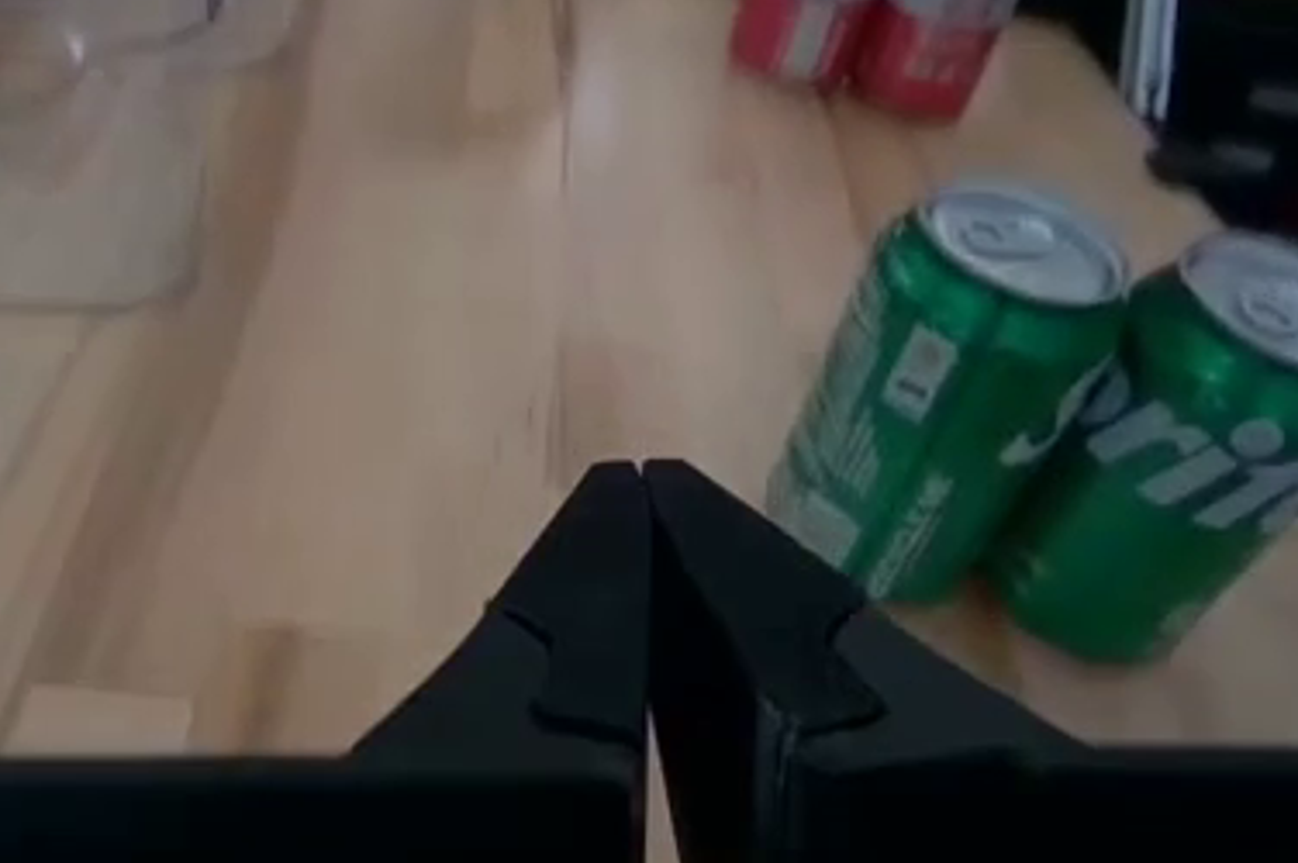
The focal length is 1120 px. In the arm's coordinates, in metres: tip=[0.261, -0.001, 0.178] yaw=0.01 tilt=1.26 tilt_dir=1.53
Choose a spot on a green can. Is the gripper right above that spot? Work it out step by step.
Green can: at (1234, 412)
Going straight down, the gripper lands: below the picture
Error right in the picture ~ 0.175 m
Error up in the picture ~ 0.124 m
Picture right, in the arm's axes = (cos(yaw), sin(yaw)) = (cos(0.01), sin(0.01)) = (1.000, 0.010)
Picture up, in the arm's axes = (-sin(yaw), cos(yaw)) = (-0.010, 1.000)
Move = error right * picture right + error up * picture up = 0.175 * (1.000, 0.010) + 0.124 * (-0.010, 1.000) = (0.174, 0.126) m
Target = tip + move = (0.261, -0.001) + (0.174, 0.126) = (0.435, 0.125) m
Length of the move = sqrt(0.174**2 + 0.126**2) = 0.215 m
Lined up (within 0.02 m)? 0.215 >= 0.02, so no
